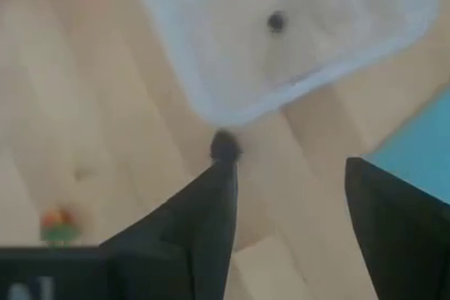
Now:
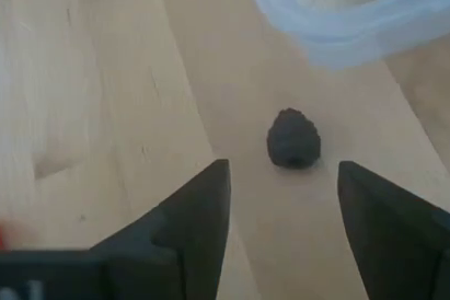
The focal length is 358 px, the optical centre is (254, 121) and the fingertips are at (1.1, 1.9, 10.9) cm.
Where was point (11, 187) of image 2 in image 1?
[62, 187]
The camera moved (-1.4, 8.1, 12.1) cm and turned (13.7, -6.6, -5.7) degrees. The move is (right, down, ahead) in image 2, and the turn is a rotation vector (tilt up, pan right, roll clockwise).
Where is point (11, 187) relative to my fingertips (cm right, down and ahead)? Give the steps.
Match in image 1: (62, 187)
Lens distortion: small
Corrected for the turn = (62, 187) rotated by (-13.7, 6.6, 5.7) degrees = (92, 256)
Shift in x = 92 - 11 = 81 px
Pixels from centre = 92 - 254 = -162 px
Depth = (focal length * move right - pixels from centre * move ahead) / shift = (358 * (-1.4) - (-162) * 12.1) / 81 = (-501.2 - (-1960.2)) / 81 = 1459 / 81 = 18.0 cm
Right of the camera ~ -12.4 cm
Down from the camera ~ 3.4 cm
Offset = (right, down, depth) - fingertips = (-12.4, 3.4, 18.0) - (1.1, 1.9, 10.9) = (-13.5, 1.5, 7.1) cm
Would closing now pinch that exact spot? no
